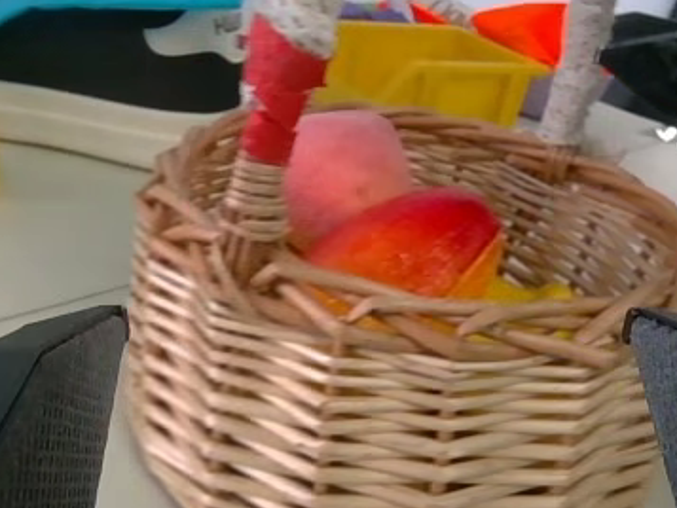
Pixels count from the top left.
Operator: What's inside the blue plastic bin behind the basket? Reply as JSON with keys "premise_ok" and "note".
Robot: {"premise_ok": false, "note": "The plastic bin behind the basket is yellow, not blue, and its contents aren't clear from here."}
Operator: What's the camera's distance to the wicker basket @ [406, 412], in m? Digits only.
Robot: 0.183
Operator: Say the depth of point [602, 194]. Use m. Digits only.
Robot: 0.299
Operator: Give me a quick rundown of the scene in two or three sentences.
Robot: A woven basket sits on a pale surface with a pinkish peach-like fruit, a red-orange mango-like fruit and some yellow items inside. Its handle is wrapped in white, with a red section on one side. Behind it are a yellow plastic bin, something bright orange and a dark area with a pale rim.
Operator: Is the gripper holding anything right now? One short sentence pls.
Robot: No, the jaws look open with nothing gripped between them.
Operator: Is point [234, 228] nearer the camera than point [184, 446], or is it the reverse?
Robot: point [234, 228]
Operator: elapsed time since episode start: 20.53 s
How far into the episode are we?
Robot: 20.53 s
